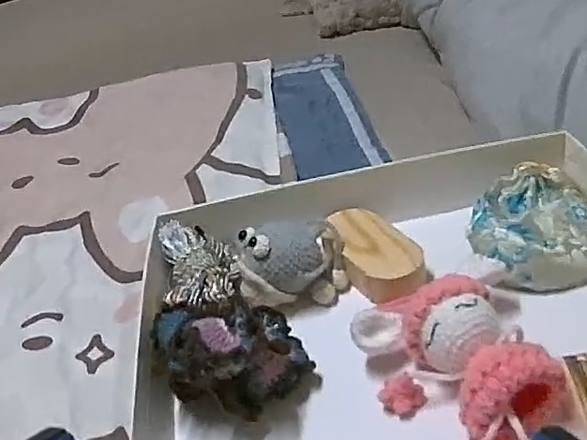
If someone said the wooden block seen at (x=385, y=264) is to the right of the grey crochet toy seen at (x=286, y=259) in this photo, would they be wrong?
no

If this photo were mirrored top-to-bottom, would the wooden block seen at (x=385, y=264) appear on the left or right of the grey crochet toy?
right

